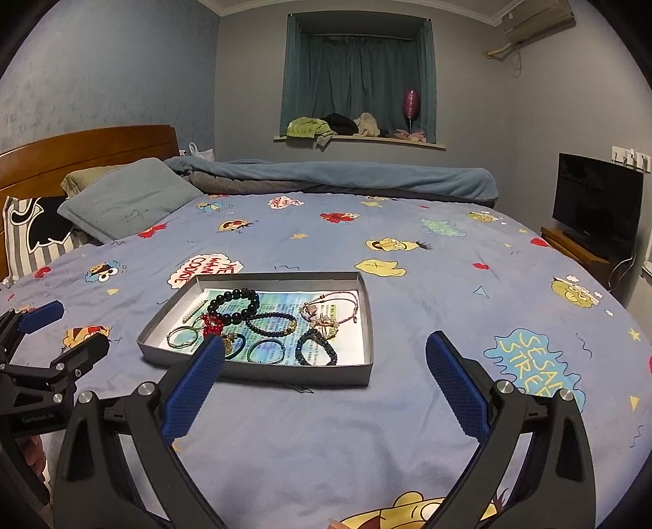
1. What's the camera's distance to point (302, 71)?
About 204.6 centimeters.
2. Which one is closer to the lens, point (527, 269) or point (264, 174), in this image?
Point (527, 269).
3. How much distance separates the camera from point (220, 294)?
About 39.0 centimeters.
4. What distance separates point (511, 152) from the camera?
About 170.2 centimeters.
